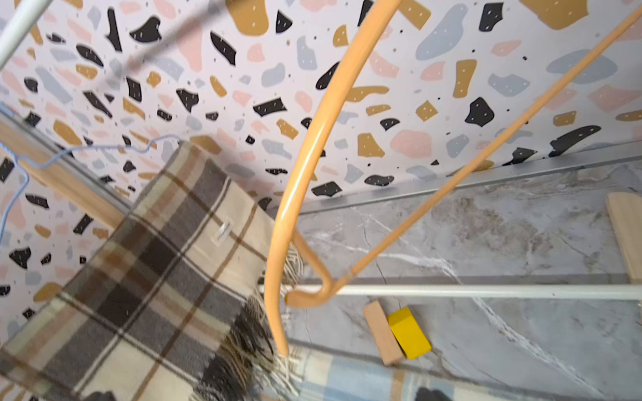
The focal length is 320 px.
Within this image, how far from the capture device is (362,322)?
450 mm

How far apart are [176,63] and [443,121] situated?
0.391 m

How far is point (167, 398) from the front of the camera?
1.359ft

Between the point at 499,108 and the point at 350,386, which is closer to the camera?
the point at 350,386

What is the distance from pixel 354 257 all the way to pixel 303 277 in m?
0.090

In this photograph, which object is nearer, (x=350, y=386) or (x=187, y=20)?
(x=350, y=386)

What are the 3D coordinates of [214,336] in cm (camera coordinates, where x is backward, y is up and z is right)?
(-47.2, -19.7, -16.6)

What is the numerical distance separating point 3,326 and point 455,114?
87.2 centimetres

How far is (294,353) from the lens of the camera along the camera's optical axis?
0.447 meters

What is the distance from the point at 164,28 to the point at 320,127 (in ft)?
1.368

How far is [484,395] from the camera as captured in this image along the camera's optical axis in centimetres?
34.2

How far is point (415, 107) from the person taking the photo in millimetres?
475

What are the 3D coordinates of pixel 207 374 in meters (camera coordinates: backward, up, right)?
(-0.444, -0.240, -0.169)

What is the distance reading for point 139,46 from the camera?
457 millimetres

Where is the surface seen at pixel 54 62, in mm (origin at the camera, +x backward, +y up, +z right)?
(-492, 217, -447)

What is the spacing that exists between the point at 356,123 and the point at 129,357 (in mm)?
451

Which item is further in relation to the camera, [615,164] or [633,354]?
[615,164]

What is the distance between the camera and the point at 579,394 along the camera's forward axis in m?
0.328

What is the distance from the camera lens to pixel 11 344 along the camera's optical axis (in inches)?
12.30

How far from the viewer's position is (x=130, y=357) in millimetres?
398

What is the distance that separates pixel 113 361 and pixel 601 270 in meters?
0.572
